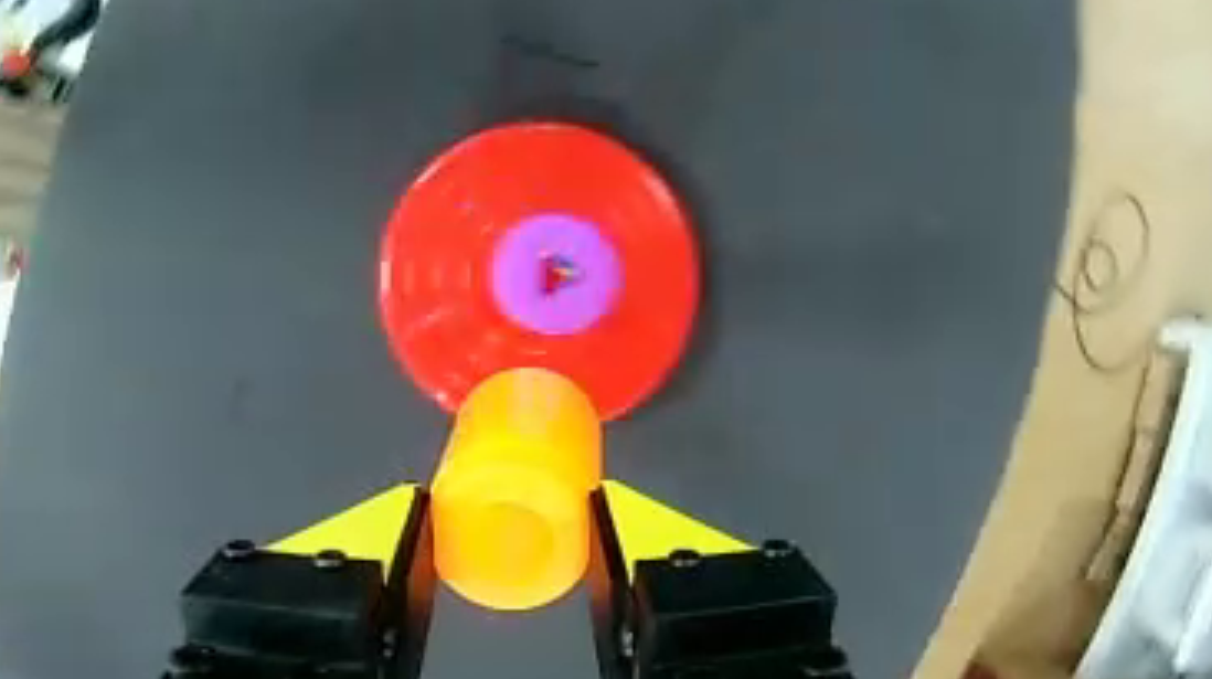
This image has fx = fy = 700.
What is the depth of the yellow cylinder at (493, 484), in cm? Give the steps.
Real size ~ 2.5 cm
Edge pixels: (437, 475), (587, 501)
Size in the image = sqrt((587 - 437)**2 + (501 - 475)**2) = 152 px
Distance from the camera = focal length * real size / size in the image = 700 * 2.5 / 152 = 11.5 cm
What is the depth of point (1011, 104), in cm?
39.5
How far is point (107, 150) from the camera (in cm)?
38.9
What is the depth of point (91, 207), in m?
0.39
